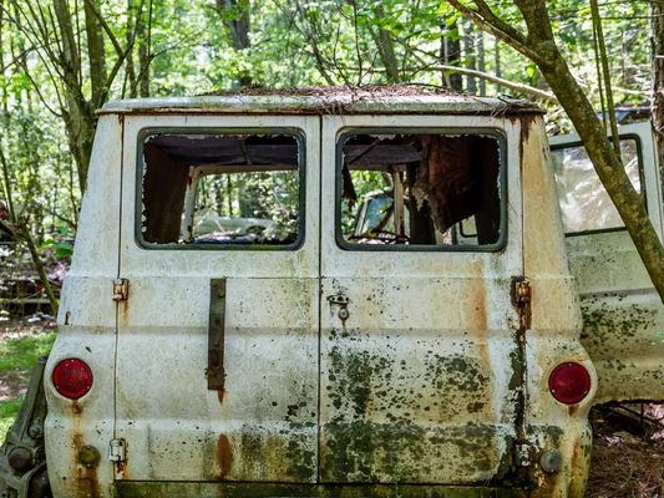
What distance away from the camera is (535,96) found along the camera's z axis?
7.72 metres

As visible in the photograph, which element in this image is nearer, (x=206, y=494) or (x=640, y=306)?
(x=206, y=494)

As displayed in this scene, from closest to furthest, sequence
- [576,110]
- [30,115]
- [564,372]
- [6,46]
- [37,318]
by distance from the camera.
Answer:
[564,372], [576,110], [37,318], [30,115], [6,46]

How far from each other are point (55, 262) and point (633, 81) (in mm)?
9954

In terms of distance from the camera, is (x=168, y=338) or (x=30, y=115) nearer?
(x=168, y=338)

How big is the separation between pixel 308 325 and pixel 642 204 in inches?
70.8

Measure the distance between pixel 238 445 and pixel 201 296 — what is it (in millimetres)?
635

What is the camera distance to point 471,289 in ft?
10.5

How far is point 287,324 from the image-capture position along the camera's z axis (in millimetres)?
3211

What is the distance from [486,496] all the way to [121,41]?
36.7 ft

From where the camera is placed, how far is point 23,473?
3657 millimetres

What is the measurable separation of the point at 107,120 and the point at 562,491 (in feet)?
8.05

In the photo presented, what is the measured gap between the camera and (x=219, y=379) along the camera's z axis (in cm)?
320

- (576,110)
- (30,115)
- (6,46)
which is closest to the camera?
(576,110)

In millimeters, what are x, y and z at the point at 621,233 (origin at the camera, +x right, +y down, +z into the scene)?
(1585, -85, 4206)

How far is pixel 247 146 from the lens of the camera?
4.45 metres

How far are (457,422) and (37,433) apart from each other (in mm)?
2015

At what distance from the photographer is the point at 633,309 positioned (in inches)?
162

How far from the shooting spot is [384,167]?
5.17 meters

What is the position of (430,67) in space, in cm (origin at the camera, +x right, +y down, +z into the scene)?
(93, -171, 725)

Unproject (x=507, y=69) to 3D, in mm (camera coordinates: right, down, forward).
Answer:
(5366, -5499, 23482)

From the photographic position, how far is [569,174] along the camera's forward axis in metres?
4.58

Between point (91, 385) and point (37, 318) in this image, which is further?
point (37, 318)
